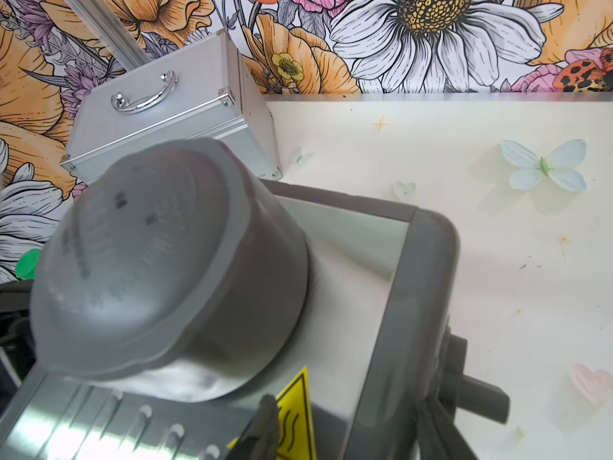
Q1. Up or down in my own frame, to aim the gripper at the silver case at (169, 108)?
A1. up

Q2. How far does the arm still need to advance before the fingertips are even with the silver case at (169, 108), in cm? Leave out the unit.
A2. 36

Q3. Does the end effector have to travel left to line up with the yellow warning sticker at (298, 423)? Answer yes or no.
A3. yes

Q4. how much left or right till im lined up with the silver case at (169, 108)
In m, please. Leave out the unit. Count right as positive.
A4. -0.24

